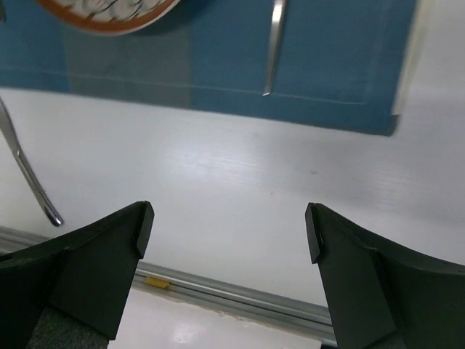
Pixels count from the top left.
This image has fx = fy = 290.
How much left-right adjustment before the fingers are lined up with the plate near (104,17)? 107mm to the left.
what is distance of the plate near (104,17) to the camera Approximately 234mm.
